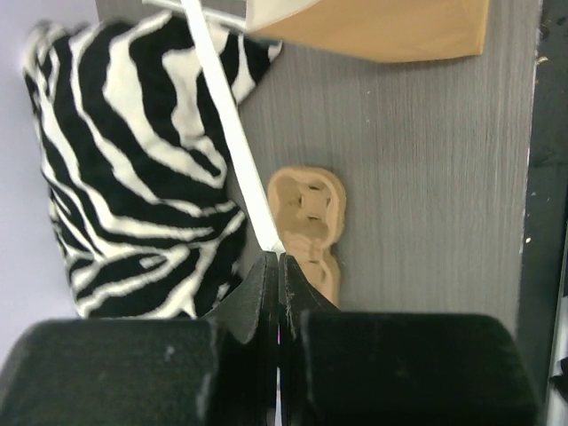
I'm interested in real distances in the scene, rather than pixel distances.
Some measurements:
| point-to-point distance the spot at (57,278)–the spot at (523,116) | 75.8 cm. |
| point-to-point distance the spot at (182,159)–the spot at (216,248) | 15.4 cm. |
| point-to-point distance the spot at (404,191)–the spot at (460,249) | 9.9 cm. |
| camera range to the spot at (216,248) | 55.8 cm. |
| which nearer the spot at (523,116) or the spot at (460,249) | The spot at (523,116). |
